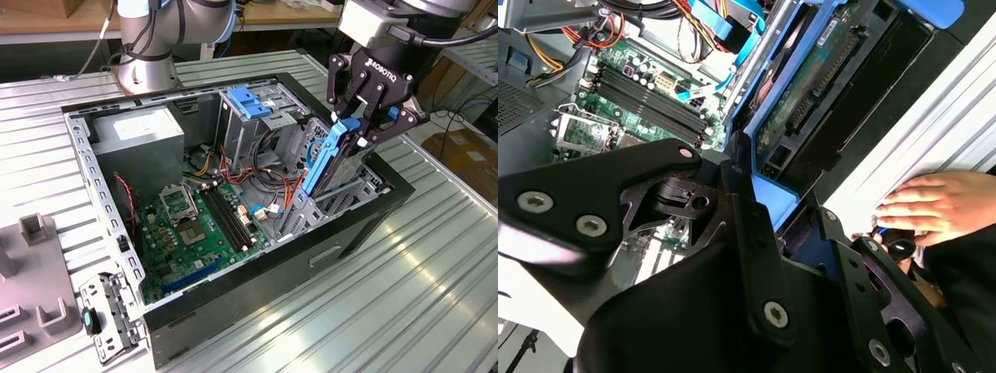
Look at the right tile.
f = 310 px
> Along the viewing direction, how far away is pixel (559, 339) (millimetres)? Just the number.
68
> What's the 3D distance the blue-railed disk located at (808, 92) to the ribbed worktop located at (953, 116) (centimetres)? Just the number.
35.6
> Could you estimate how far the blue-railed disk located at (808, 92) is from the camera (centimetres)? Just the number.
12.6
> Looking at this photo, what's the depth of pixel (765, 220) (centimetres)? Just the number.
9.3
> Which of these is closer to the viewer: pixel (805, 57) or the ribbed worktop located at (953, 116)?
pixel (805, 57)
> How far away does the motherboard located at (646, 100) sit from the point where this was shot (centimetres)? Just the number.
35.8
